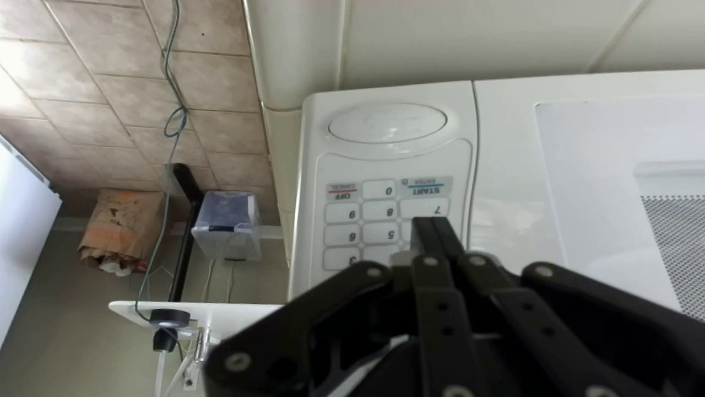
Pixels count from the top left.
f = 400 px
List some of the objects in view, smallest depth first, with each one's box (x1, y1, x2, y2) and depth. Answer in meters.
1. white microwave oven: [289, 71, 705, 320], 0.196 m
2. white refrigerator: [0, 137, 62, 346], 2.004 m
3. black pole: [168, 163, 204, 302], 2.042 m
4. brown paper bag: [78, 189, 164, 269], 2.129 m
5. clear plastic container: [192, 191, 262, 261], 2.175 m

